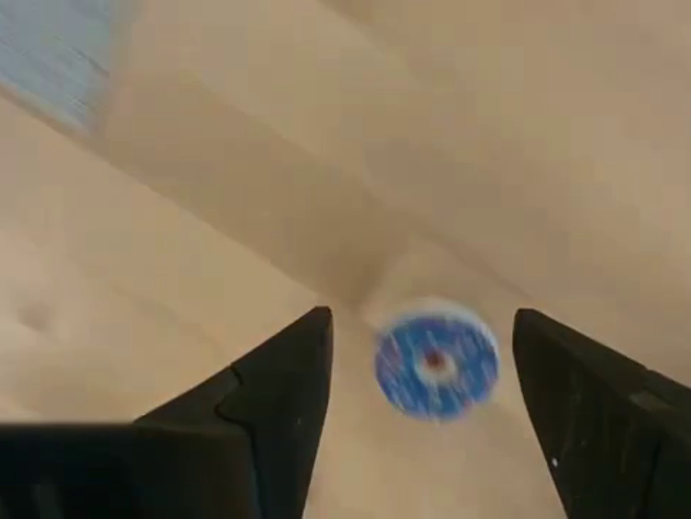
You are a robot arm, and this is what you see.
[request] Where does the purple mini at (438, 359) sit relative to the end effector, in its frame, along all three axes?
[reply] Right: 0.9 cm, then down: 4.0 cm, then forward: 5.4 cm.
